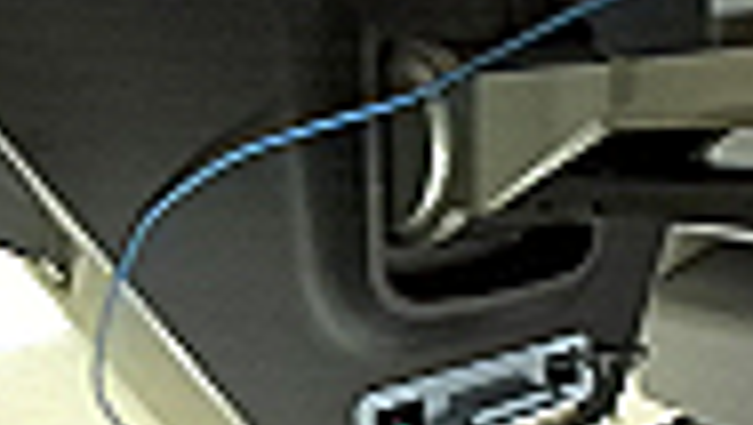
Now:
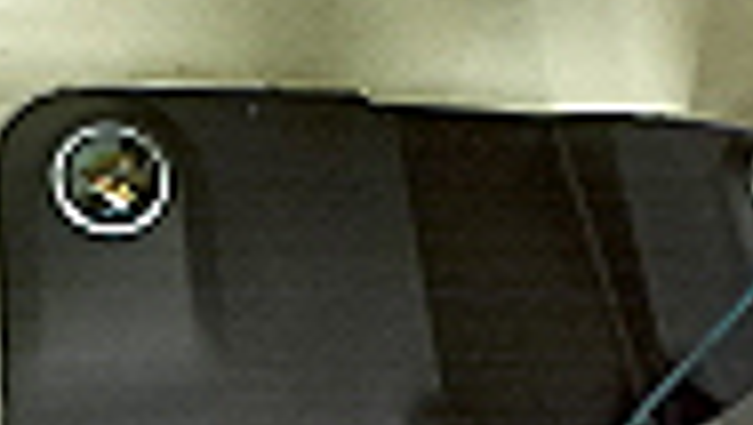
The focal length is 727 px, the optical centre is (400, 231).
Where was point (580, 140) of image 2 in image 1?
out of view
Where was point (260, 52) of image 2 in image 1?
out of view
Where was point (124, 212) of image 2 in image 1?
out of view
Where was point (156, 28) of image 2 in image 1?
out of view
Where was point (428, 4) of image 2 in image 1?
out of view
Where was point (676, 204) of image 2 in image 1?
out of view
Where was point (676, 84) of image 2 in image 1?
out of view
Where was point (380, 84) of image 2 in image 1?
out of view
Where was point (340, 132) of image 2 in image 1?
out of view
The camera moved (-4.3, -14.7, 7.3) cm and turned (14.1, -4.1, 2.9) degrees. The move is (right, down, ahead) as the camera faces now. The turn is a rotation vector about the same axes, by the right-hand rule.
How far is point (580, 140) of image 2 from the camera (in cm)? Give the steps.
In image 1: out of view, so can't triangulate
Depth by eye ≈ 58.5 cm
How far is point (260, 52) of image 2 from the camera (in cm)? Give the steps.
In image 1: out of view, so can't triangulate
Depth by eye ≈ 75.0 cm
